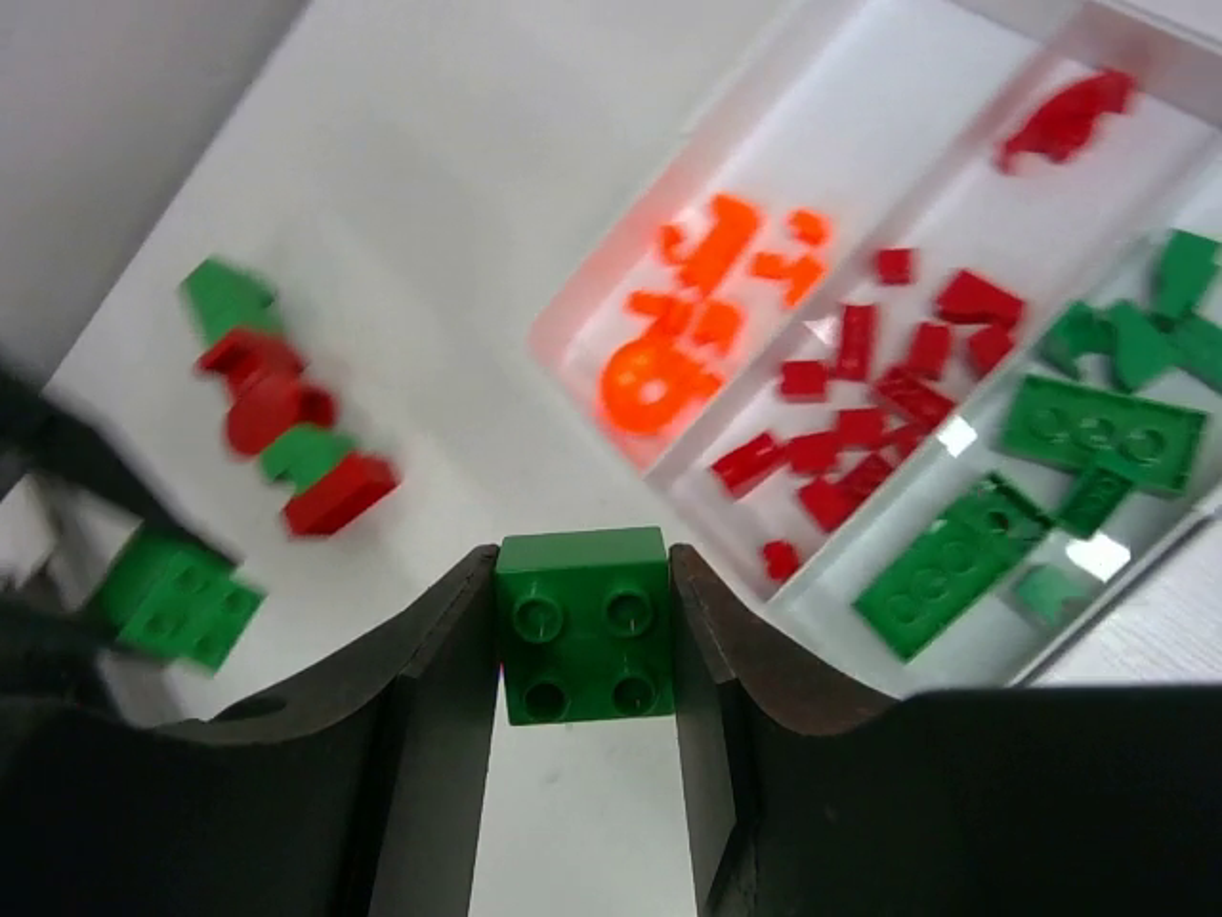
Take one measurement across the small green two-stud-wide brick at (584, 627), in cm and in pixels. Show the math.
True size ≈ 3.5 cm
Edges: (579, 531), (590, 718)
Apparent size = sqrt((590 - 579)^2 + (718 - 531)^2) = 187 px
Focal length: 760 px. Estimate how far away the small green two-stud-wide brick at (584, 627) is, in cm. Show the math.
Depth = focal length * true size / apparent size = 760 * 3.5 / 187 = 14.2 cm
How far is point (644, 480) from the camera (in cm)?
35.2
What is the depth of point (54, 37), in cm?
55.8
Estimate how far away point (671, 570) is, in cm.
13.0
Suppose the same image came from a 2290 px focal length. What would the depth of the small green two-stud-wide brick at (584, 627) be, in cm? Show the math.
Depth = focal length * true size / apparent size = 2290 * 3.5 / 187 = 42.9 cm
